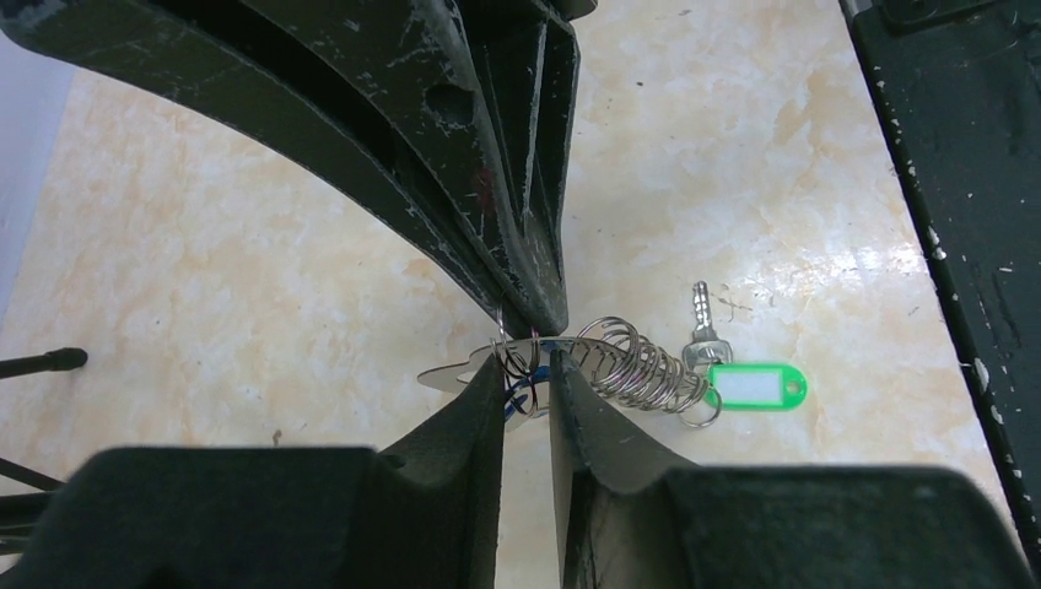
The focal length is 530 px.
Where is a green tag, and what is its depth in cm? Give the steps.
Location: (760, 387)
Edges: (756, 363), (756, 409)
Span in the image = 409 − 363 = 46 px
Real span ≈ 2.2 cm
Distance = focal length × real span / span in the image = 530 × 2.2 / 46 = 25.3 cm
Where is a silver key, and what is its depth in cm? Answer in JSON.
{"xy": [710, 350], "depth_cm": 27.5}
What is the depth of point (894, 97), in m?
0.282
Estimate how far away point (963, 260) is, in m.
0.249
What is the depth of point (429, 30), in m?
0.073
